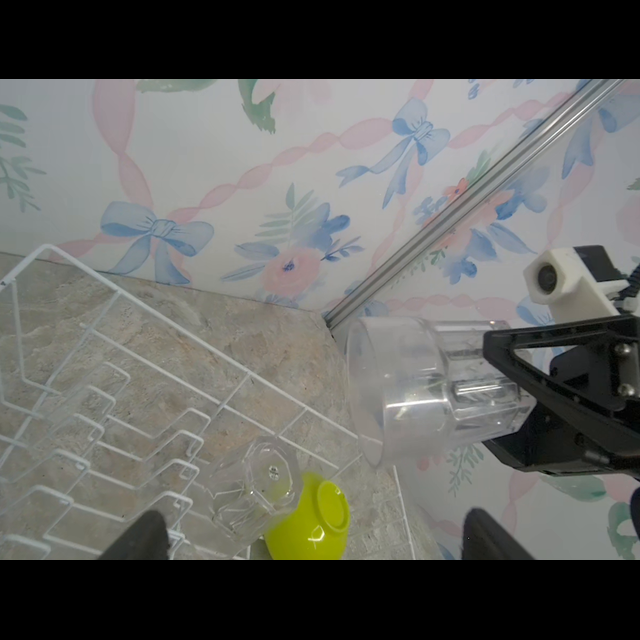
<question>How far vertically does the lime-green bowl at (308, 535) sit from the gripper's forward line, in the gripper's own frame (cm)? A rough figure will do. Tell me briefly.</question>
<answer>A correction of 26 cm down.</answer>
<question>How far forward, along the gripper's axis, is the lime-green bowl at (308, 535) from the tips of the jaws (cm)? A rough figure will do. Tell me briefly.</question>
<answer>18 cm.</answer>
